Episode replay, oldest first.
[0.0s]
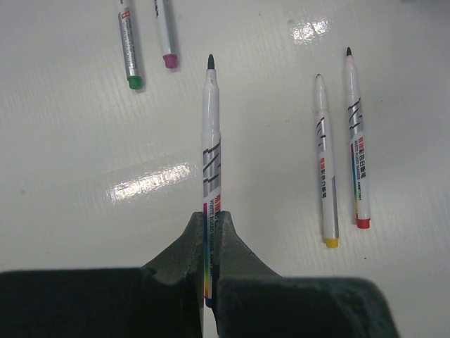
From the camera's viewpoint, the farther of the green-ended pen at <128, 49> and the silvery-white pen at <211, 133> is the green-ended pen.
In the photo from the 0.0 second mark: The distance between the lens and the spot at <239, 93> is 8.2 in.
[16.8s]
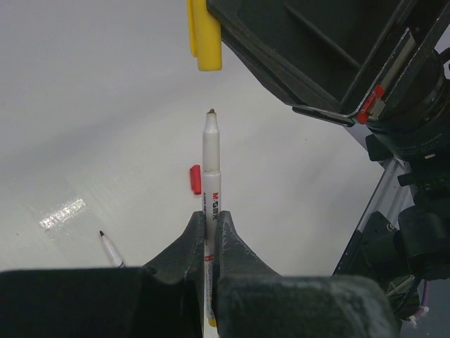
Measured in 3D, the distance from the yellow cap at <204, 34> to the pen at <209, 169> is 2.3 in.
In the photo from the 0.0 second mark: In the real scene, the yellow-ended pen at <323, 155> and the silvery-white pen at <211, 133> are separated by 4.2 in, point to point.
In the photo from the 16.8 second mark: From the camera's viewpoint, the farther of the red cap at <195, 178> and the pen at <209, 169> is the red cap.
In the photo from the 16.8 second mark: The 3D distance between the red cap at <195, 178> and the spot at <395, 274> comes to 12.8 in.
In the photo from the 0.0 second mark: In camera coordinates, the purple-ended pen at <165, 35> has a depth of 8.0 in.
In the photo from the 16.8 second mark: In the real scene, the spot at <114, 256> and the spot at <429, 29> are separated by 12.2 in, point to point.
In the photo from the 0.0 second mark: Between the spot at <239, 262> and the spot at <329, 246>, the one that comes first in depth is the spot at <239, 262>.
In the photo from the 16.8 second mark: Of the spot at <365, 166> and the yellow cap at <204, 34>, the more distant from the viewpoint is the spot at <365, 166>.
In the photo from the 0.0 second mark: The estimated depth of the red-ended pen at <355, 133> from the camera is 7.9 in.
